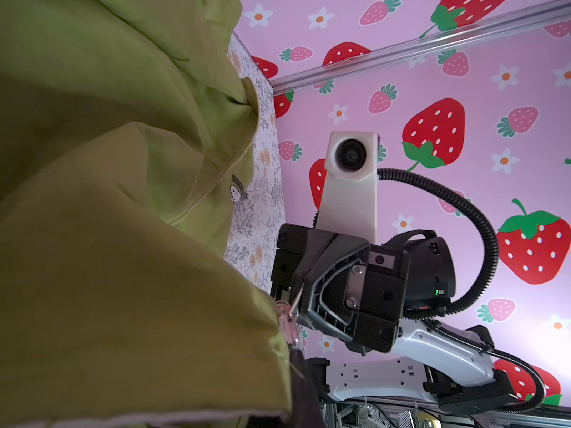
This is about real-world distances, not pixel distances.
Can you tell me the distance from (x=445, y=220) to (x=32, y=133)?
2.811ft

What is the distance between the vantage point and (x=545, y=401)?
668mm

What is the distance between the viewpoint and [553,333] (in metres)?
0.649

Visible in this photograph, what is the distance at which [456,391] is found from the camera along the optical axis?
347mm

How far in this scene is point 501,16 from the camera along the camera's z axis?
0.646 m

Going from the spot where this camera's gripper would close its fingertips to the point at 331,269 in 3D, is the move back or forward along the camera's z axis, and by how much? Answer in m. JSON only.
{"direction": "forward", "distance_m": 0.039}

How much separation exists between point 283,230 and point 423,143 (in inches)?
28.06

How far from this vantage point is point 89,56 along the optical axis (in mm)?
154

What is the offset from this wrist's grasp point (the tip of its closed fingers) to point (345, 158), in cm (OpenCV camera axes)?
(4.5, -9.3, 8.8)

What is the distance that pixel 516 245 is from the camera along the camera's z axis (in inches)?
26.23

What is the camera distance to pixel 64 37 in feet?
0.469

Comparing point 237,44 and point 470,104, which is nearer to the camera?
point 237,44

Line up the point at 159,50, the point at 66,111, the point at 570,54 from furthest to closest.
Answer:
1. the point at 570,54
2. the point at 159,50
3. the point at 66,111

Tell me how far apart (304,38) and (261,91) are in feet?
0.549

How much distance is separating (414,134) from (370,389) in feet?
2.151

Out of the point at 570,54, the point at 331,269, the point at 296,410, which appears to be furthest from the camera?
the point at 570,54

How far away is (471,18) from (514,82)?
197 millimetres

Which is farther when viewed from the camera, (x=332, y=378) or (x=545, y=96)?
(x=545, y=96)

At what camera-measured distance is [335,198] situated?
0.193 m

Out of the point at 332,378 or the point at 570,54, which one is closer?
the point at 332,378

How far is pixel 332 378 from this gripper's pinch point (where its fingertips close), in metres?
0.483

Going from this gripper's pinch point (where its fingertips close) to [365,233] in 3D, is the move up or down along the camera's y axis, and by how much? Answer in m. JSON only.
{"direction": "up", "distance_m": 0.040}

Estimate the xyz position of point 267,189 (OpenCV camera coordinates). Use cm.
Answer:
(-5.1, -6.1, 65.7)

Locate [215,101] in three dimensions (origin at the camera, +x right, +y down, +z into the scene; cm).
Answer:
(-9.3, -13.7, 32.1)

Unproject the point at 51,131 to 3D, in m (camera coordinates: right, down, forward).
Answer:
(-0.143, -0.047, 0.149)

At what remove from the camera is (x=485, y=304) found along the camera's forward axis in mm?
695

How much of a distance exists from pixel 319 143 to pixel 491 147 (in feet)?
1.610
